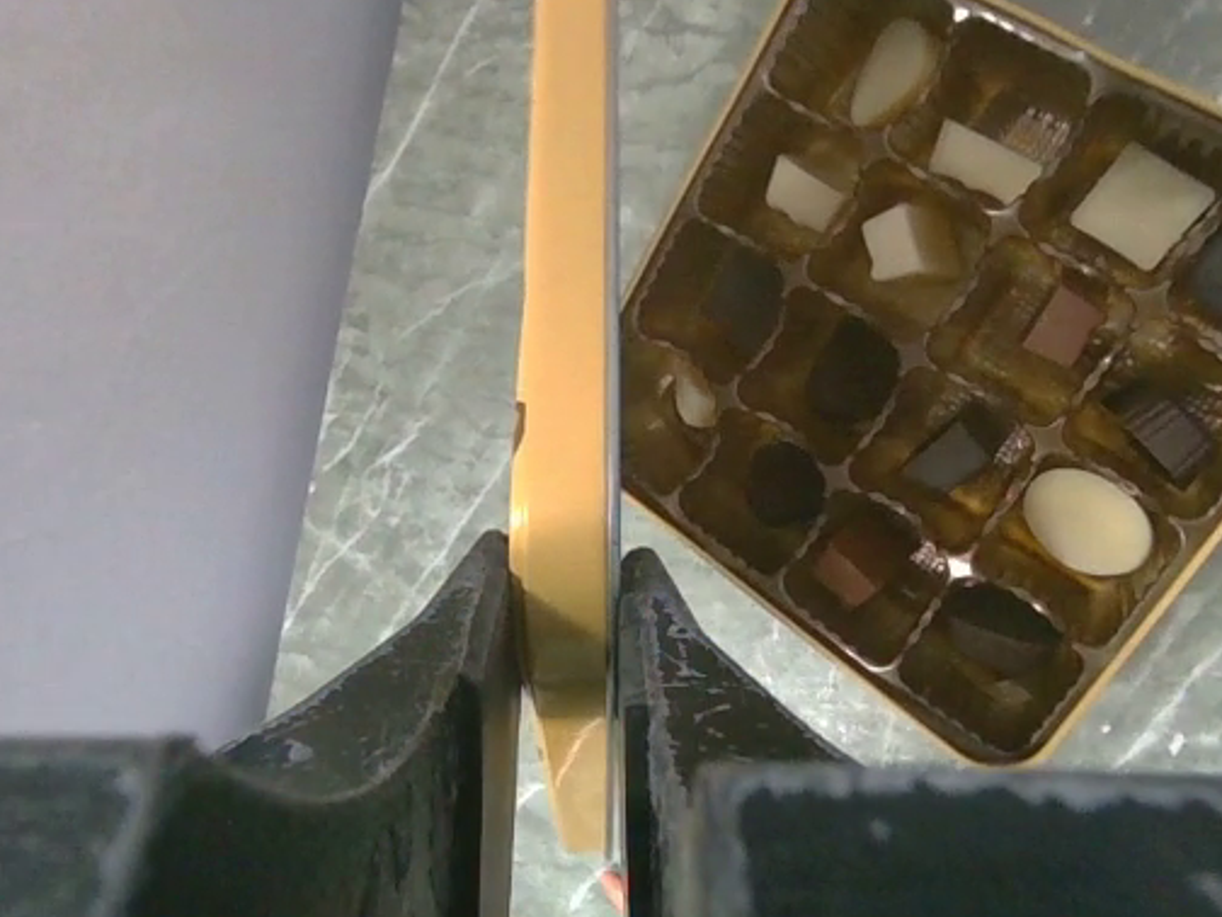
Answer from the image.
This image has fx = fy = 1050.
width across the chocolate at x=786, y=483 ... 2.5 cm
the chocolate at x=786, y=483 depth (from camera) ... 32.7 cm
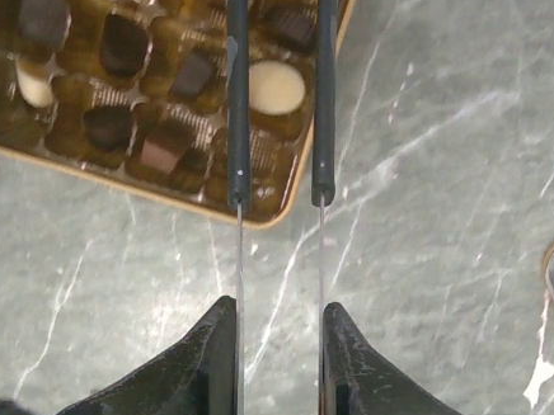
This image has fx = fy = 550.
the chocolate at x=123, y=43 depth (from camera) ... 27.5 cm
